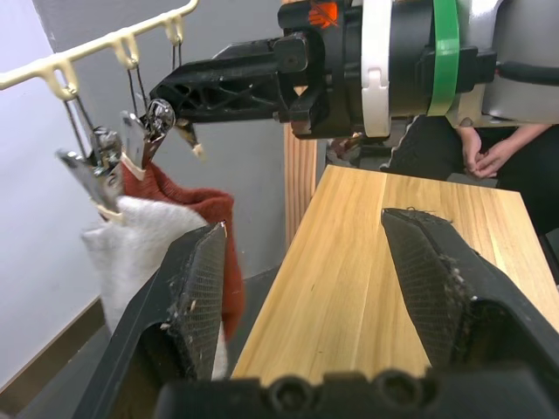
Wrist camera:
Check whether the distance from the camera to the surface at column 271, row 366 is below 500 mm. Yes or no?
Yes.

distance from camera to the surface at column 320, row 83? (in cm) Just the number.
14.8

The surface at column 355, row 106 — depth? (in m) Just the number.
0.153

